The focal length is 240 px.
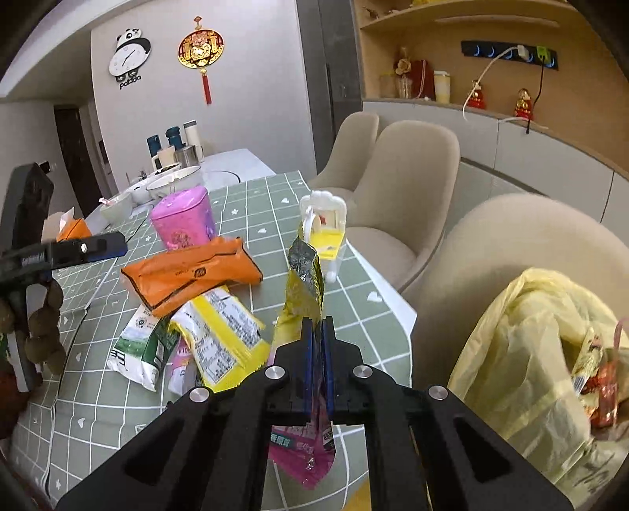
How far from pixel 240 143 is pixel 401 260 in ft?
5.509

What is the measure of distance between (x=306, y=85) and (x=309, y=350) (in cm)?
220.3

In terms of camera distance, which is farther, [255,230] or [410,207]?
[410,207]

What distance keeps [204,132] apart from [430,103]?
1.683 metres

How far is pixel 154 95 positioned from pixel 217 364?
2.145 metres

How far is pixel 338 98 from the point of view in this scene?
136.3cm

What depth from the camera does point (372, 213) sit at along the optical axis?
3.168ft

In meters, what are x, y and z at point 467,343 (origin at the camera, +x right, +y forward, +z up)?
(0.127, 0.167, -0.066)

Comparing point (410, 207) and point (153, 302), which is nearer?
point (153, 302)

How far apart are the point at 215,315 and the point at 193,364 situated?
54 mm

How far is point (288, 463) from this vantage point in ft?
0.289

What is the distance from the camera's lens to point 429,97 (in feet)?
3.077

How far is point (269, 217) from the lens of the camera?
41.7cm

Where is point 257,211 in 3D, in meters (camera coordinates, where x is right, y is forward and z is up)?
(-0.109, 0.441, 0.099)

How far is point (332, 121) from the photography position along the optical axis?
154.0 centimetres

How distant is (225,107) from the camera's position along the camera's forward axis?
1566mm

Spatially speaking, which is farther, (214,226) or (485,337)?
(214,226)

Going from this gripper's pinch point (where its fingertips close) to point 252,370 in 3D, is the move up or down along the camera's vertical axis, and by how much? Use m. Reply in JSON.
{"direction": "down", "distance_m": 0.041}

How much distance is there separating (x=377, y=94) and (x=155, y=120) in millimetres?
1665

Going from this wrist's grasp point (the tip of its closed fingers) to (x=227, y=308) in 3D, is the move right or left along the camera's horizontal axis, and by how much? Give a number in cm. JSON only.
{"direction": "left", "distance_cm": 7.6}

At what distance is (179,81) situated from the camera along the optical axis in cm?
127.6

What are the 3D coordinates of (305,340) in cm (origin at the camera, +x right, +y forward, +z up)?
(-0.4, 9.4, -3.1)

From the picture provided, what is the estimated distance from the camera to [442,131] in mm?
611

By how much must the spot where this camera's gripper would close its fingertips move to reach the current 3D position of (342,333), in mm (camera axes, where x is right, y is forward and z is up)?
(24, 88, -28)

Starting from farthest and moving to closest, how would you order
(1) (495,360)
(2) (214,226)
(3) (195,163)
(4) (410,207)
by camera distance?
(3) (195,163) → (4) (410,207) → (2) (214,226) → (1) (495,360)

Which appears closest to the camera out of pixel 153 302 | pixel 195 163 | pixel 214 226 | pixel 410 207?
pixel 153 302

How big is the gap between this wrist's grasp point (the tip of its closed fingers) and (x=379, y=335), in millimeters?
102
